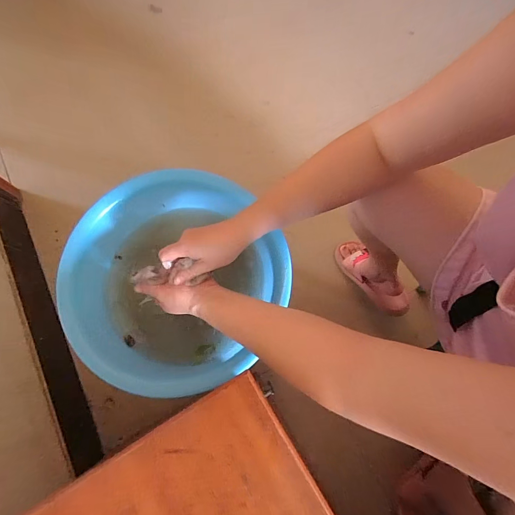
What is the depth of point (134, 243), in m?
0.47
